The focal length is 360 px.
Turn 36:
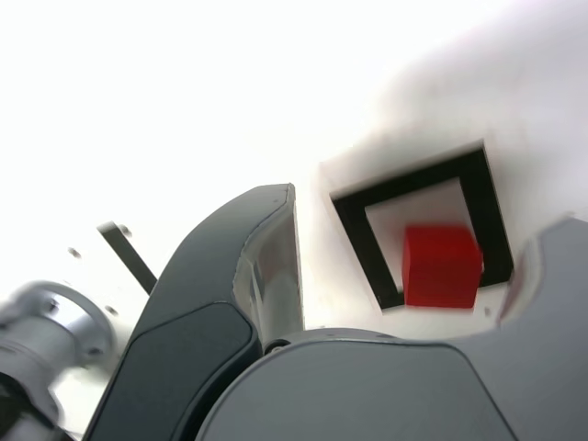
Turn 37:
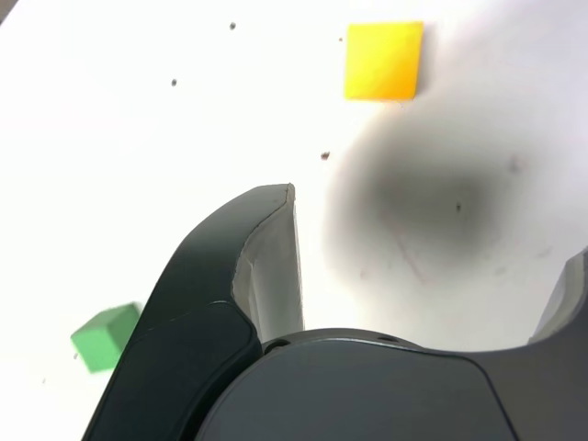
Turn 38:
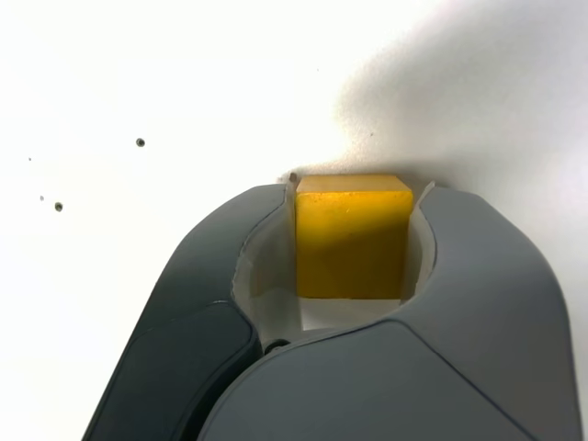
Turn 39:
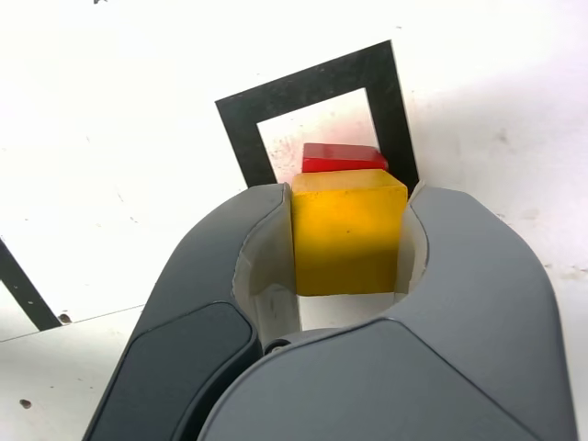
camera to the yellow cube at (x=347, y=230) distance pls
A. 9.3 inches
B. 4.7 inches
B. 4.7 inches
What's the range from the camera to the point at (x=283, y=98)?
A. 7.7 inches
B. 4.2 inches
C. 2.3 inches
A. 7.7 inches
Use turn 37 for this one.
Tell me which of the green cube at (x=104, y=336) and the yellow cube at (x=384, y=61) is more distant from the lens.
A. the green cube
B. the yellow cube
A. the green cube
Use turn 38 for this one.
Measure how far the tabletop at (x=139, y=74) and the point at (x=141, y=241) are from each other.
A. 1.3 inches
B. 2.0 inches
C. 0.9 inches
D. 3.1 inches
D. 3.1 inches
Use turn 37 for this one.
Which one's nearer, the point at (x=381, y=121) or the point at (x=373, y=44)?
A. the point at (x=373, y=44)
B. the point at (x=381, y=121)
A. the point at (x=373, y=44)
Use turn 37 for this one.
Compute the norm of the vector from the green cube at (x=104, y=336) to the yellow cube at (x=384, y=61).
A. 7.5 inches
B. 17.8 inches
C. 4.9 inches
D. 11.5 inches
D. 11.5 inches
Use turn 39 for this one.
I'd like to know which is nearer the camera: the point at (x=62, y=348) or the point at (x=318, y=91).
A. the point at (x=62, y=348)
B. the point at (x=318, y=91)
B. the point at (x=318, y=91)
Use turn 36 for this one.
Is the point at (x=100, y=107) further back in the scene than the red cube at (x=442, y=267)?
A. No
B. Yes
B. Yes
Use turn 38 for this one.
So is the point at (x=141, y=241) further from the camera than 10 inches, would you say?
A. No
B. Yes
A. No
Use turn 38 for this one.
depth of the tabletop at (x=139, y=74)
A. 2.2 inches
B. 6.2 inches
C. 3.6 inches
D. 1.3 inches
B. 6.2 inches
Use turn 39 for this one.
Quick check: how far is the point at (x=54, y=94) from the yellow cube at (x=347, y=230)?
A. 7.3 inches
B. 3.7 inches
A. 7.3 inches
